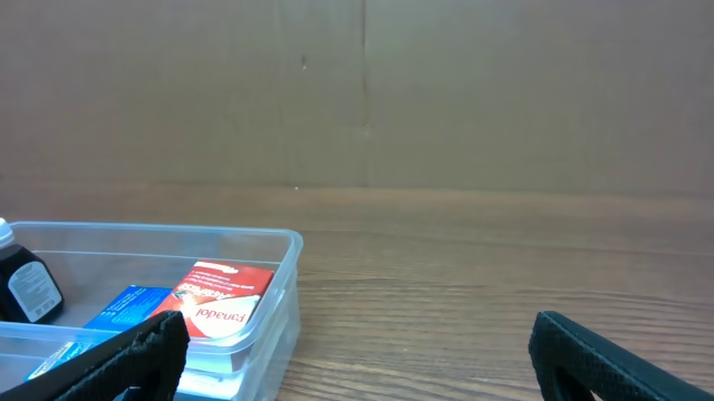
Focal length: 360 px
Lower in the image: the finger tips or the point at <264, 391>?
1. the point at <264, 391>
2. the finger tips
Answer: 1. the point at <264, 391>
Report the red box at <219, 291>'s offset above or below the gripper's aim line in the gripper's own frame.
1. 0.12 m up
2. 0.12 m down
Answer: 2. 0.12 m down
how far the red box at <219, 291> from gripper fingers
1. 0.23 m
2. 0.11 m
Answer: 1. 0.23 m
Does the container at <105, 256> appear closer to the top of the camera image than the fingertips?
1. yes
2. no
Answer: 1. yes
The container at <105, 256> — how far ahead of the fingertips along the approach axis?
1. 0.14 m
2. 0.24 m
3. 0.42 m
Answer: 2. 0.24 m
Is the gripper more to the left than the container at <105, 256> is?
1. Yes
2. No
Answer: 2. No
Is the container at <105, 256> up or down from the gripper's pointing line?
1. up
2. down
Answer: 2. down
